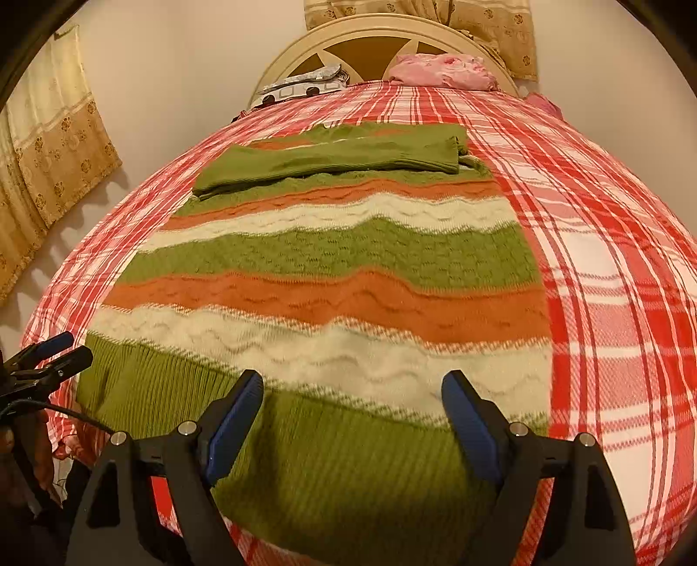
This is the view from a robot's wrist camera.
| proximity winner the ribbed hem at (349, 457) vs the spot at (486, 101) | the ribbed hem at (349, 457) |
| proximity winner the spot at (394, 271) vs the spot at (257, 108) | the spot at (394, 271) |
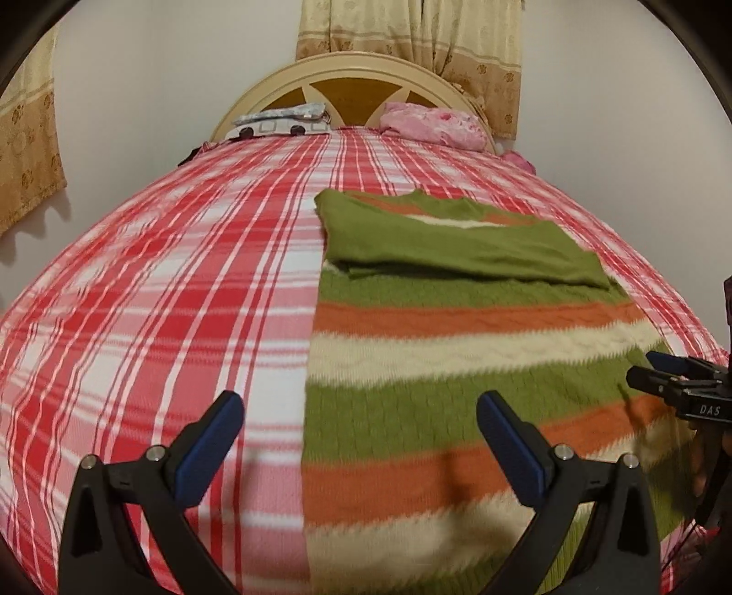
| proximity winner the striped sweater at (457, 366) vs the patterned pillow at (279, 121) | the striped sweater |
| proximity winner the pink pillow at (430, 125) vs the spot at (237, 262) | the spot at (237, 262) |
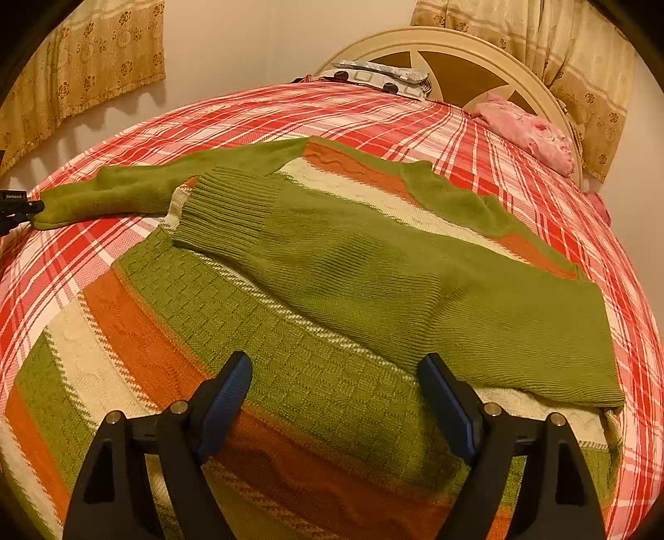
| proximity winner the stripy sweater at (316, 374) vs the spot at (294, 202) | the stripy sweater at (316, 374) |
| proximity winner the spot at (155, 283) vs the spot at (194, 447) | the spot at (194, 447) |
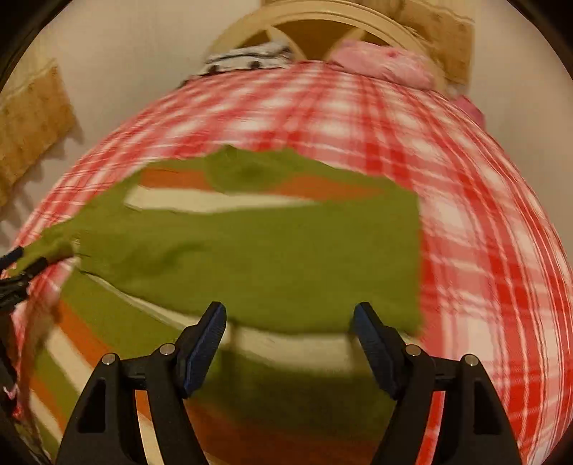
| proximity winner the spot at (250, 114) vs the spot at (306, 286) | the spot at (306, 286) |
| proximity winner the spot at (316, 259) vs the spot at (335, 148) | the spot at (316, 259) |
